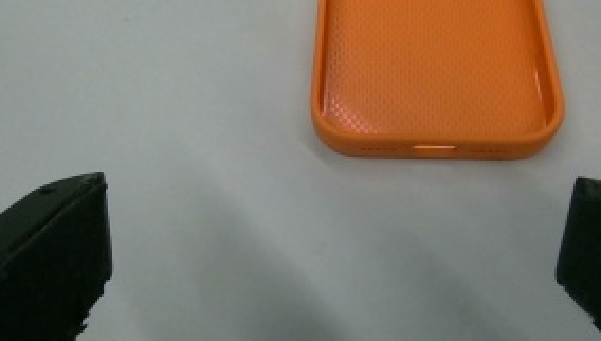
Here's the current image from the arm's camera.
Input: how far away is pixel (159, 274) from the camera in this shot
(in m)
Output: about 0.138m
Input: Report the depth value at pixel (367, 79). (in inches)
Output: about 6.3in
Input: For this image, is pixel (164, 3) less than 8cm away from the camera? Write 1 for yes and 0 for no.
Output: 0
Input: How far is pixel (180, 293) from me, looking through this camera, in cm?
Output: about 13.5cm
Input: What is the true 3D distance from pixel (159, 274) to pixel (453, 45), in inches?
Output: about 4.9in
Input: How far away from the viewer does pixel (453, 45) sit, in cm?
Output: about 16.2cm
